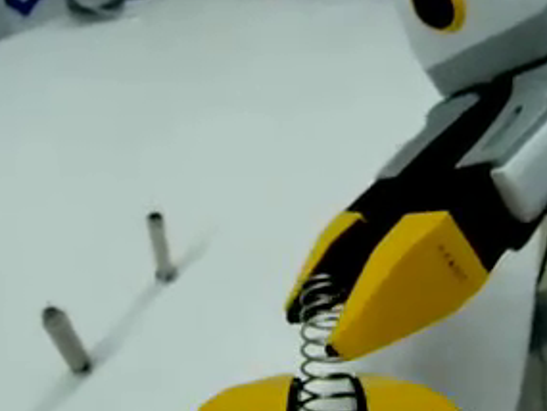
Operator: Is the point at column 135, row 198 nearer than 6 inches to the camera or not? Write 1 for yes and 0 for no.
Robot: 0
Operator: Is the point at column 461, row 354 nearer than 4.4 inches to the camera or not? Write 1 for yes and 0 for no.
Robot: 0
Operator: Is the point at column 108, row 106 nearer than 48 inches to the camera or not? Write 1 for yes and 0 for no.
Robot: 1
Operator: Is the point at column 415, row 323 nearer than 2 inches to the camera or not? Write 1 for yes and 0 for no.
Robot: 0
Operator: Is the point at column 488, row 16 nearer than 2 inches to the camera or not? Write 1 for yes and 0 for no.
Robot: 0
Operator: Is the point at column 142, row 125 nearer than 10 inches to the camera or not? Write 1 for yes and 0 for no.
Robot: 0
